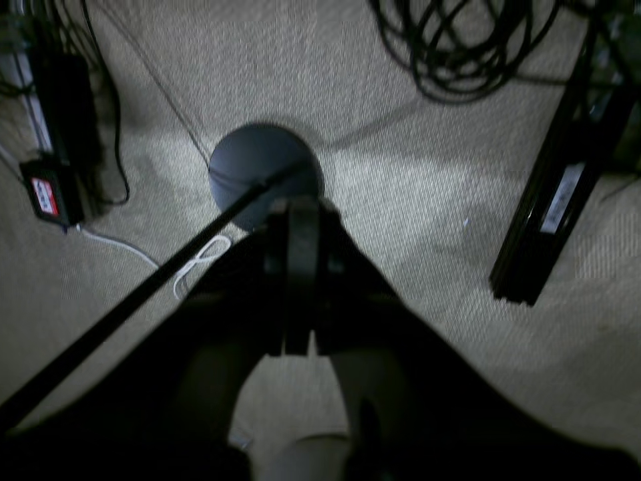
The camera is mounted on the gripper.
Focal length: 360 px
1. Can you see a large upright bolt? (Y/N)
N
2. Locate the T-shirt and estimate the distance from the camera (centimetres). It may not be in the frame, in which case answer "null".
null
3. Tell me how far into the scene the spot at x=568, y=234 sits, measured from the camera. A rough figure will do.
~23 cm
